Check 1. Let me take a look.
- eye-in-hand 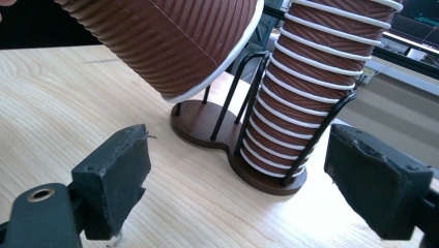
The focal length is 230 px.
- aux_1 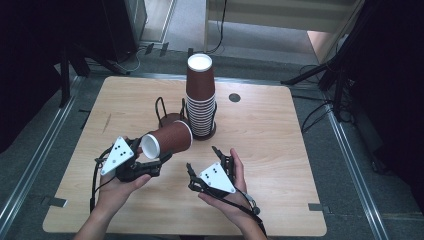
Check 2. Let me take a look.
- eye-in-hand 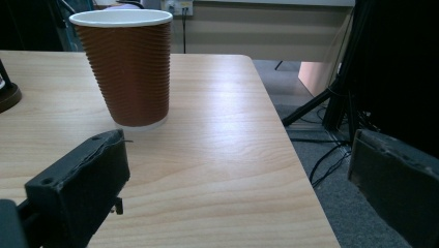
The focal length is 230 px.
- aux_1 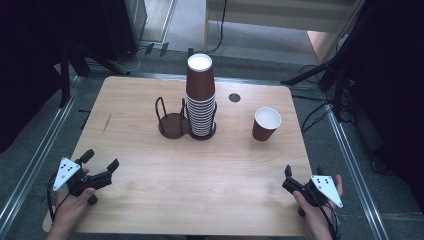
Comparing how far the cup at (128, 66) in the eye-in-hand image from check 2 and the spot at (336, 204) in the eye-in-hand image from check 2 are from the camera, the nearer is the cup at (128, 66) in the eye-in-hand image from check 2.
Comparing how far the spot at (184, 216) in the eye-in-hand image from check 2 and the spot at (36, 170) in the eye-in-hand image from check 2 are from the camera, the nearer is the spot at (184, 216) in the eye-in-hand image from check 2.
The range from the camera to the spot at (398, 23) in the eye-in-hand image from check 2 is 39.2 inches.
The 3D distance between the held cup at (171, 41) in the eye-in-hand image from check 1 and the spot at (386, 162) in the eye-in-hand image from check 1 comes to 3.7 inches.
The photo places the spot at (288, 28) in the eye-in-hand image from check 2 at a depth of 57.4 inches.
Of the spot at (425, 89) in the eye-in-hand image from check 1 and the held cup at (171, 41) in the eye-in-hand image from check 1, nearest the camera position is the held cup at (171, 41) in the eye-in-hand image from check 1.
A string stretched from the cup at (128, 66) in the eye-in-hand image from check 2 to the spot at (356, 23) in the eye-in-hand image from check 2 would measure 50.5 inches.
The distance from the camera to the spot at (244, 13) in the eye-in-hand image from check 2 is 55.2 inches.
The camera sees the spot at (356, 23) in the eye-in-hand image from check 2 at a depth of 43.9 inches.
